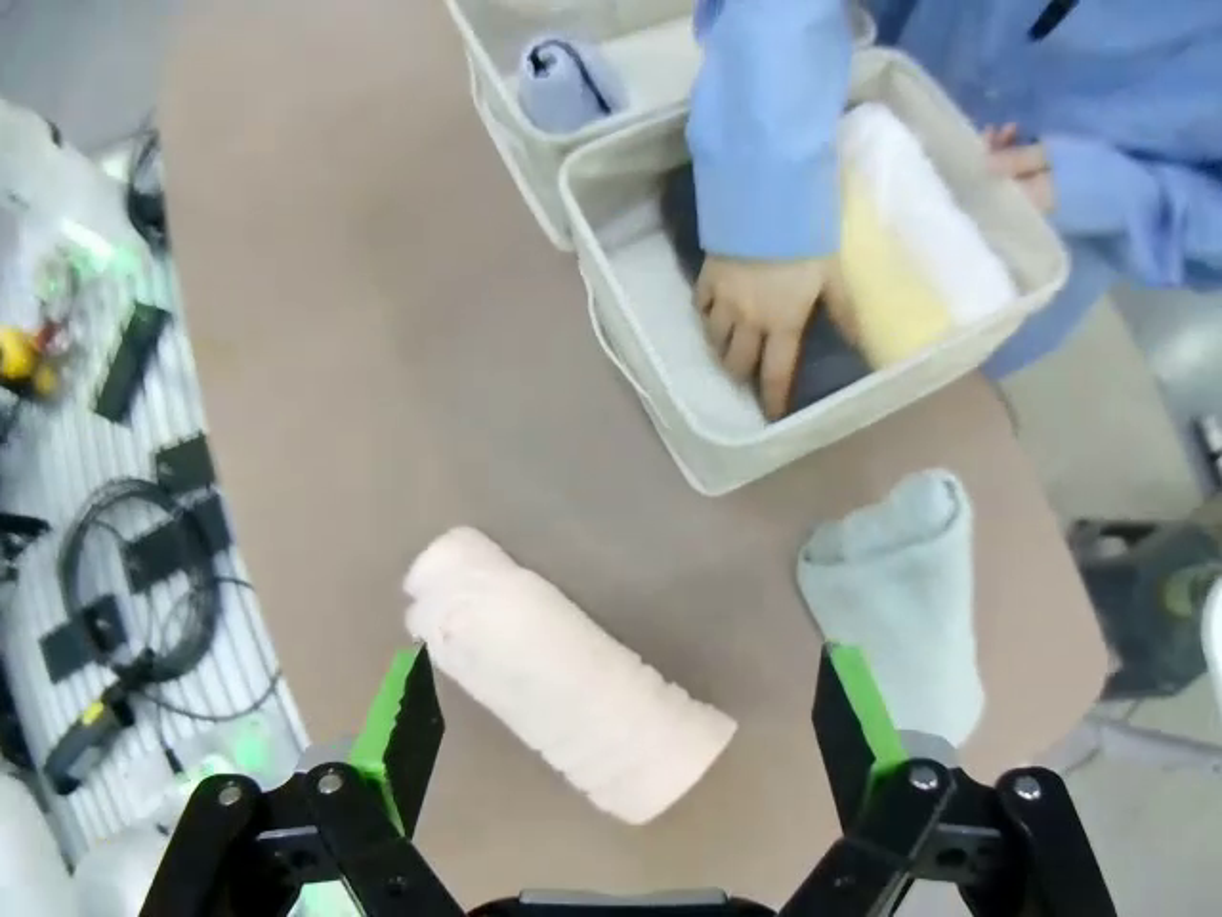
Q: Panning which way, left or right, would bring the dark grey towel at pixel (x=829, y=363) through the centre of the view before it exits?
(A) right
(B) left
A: A
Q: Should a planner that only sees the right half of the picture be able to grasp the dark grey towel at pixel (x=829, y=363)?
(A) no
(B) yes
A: B
